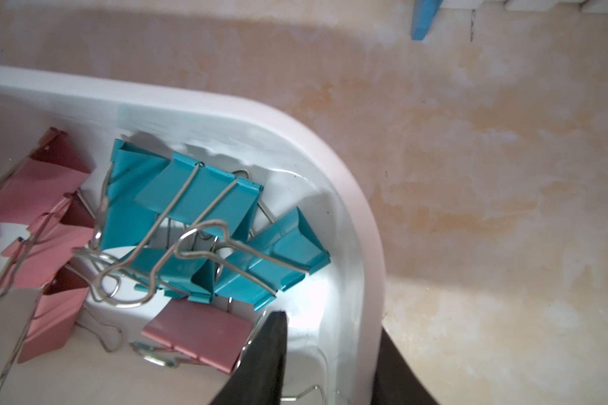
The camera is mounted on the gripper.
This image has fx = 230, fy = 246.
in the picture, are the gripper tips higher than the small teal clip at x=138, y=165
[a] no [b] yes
a
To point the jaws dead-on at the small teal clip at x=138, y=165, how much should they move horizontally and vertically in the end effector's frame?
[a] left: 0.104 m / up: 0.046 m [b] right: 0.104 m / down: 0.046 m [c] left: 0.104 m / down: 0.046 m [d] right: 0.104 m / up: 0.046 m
a
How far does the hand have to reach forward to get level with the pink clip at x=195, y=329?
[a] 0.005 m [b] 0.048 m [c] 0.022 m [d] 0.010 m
c
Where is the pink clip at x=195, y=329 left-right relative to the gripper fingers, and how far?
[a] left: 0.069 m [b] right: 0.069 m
a
